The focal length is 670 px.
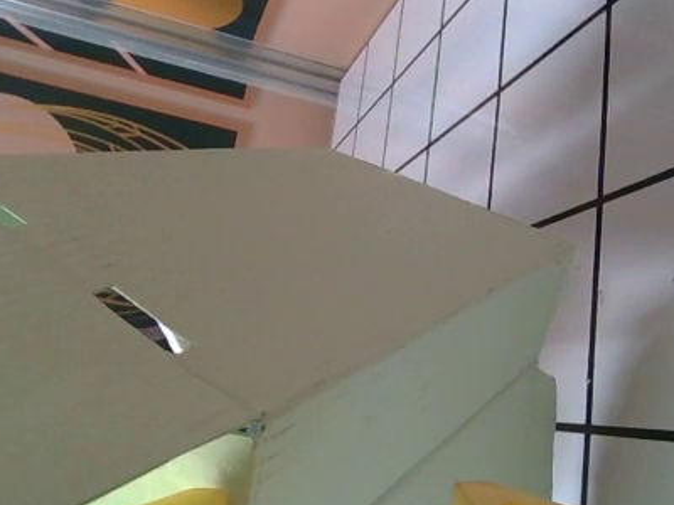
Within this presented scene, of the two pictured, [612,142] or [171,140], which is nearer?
[612,142]

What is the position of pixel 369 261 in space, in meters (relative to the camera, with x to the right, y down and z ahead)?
(0.008, 0.002, 0.154)

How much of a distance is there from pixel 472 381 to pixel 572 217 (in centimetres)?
18.3

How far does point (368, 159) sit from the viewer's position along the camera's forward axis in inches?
25.79

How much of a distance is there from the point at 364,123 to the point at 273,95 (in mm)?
238

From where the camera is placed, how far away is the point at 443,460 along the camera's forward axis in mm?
157

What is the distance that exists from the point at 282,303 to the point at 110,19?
0.803 meters

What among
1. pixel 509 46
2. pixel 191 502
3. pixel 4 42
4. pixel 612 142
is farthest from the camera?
pixel 4 42

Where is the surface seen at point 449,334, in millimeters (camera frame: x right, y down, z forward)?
(23, 17, 137)

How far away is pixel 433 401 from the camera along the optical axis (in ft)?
0.462

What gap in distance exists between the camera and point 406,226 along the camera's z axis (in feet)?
0.607

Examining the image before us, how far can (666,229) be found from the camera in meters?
0.258

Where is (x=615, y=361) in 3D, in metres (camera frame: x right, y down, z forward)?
(0.112, 0.044, 0.268)

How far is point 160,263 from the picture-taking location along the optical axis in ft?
0.417

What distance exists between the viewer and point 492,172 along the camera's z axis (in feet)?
1.322

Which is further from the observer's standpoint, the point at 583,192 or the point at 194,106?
the point at 194,106

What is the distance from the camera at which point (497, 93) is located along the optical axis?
417 mm

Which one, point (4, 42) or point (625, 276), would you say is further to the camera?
point (4, 42)

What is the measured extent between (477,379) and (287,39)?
0.744 m

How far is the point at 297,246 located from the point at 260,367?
0.177 feet

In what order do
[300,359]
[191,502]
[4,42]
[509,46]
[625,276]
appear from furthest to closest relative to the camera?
[4,42] → [509,46] → [625,276] → [300,359] → [191,502]

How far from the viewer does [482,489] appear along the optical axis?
8.6 centimetres

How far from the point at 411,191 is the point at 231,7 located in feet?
2.127
